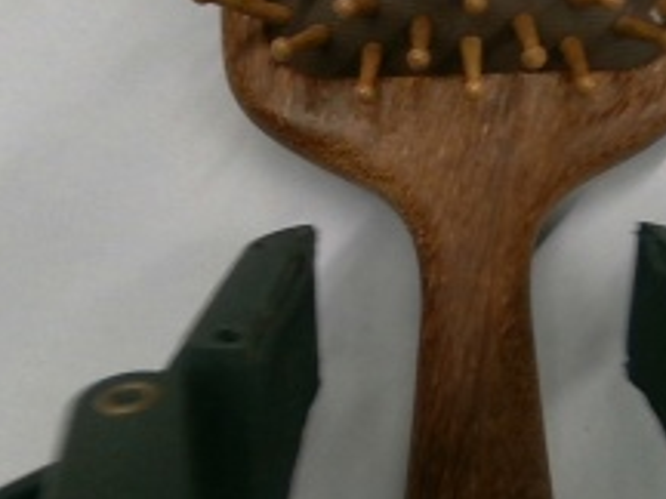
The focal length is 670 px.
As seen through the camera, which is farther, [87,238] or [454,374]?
[87,238]

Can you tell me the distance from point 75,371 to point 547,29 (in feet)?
0.31

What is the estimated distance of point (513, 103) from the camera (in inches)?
3.55

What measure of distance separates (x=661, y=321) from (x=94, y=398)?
6.7 centimetres

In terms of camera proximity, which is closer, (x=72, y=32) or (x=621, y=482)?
(x=621, y=482)

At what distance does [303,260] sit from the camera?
88 mm

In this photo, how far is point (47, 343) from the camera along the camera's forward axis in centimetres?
12.2

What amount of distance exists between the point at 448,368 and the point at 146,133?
7.1 centimetres

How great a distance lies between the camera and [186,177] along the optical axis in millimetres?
122

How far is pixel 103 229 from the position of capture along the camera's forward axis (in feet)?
0.40

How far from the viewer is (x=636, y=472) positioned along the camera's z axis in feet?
0.35

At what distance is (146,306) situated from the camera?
0.12m

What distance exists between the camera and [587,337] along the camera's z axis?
0.11 metres

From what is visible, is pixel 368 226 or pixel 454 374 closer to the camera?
pixel 454 374

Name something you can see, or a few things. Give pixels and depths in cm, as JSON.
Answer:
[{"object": "handle", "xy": [476, 377], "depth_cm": 8.7}]

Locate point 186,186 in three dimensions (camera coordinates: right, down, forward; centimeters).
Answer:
(-2.6, -1.1, 12.2)

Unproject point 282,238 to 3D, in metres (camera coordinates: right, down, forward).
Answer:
(-0.007, -0.002, 0.093)

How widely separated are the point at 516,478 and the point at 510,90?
5.2 cm
